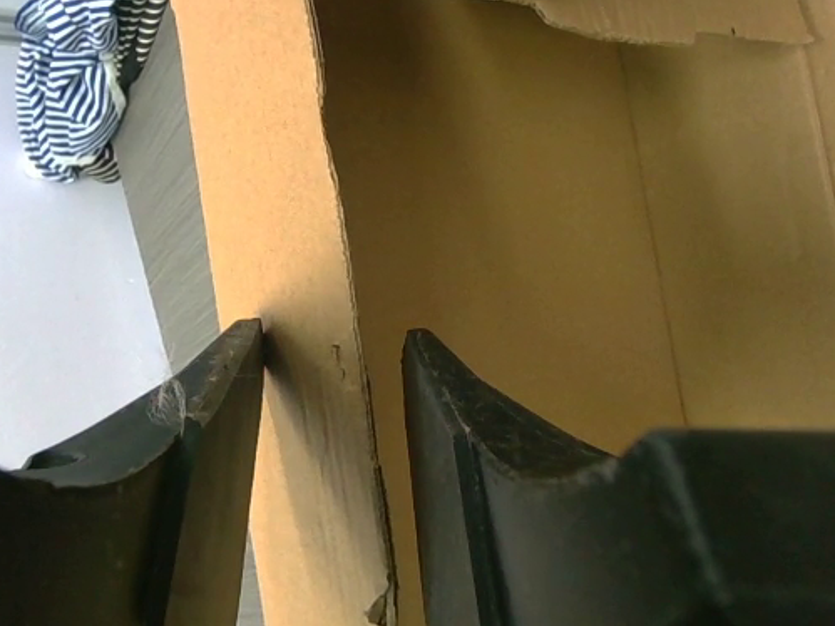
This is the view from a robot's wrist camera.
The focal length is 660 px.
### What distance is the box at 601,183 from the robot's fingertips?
Close to 13.9 centimetres.

